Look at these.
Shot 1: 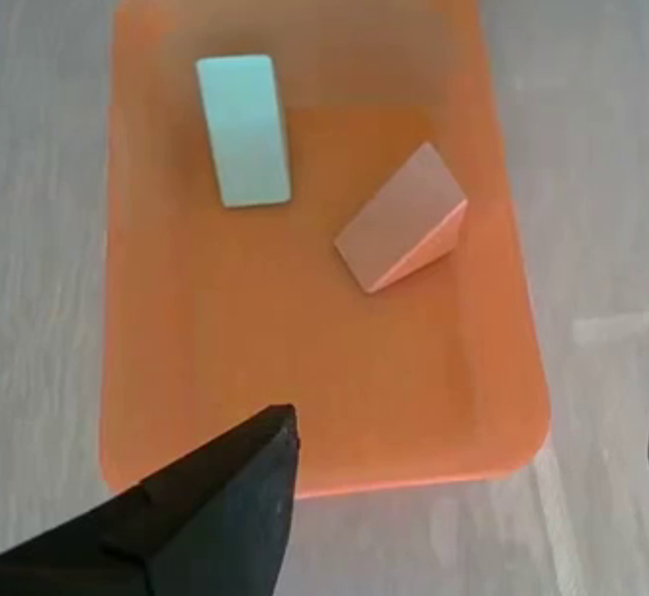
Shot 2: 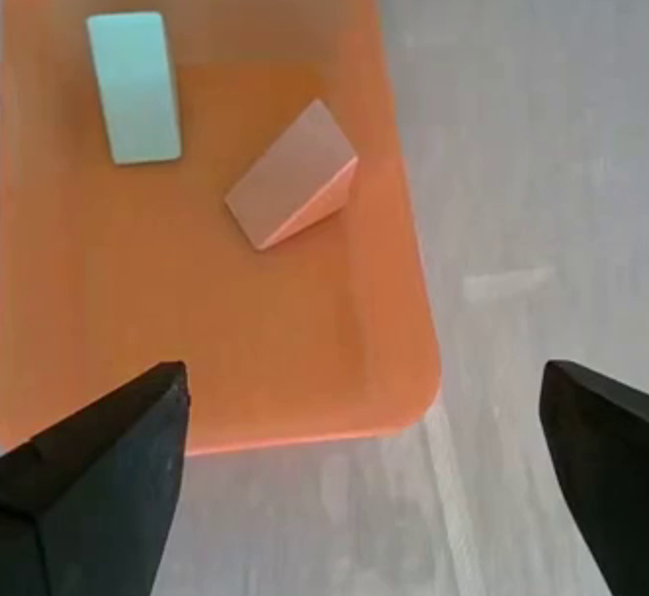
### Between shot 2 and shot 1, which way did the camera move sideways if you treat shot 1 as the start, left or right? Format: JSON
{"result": "right"}

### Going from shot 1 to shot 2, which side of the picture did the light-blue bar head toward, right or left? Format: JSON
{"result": "left"}

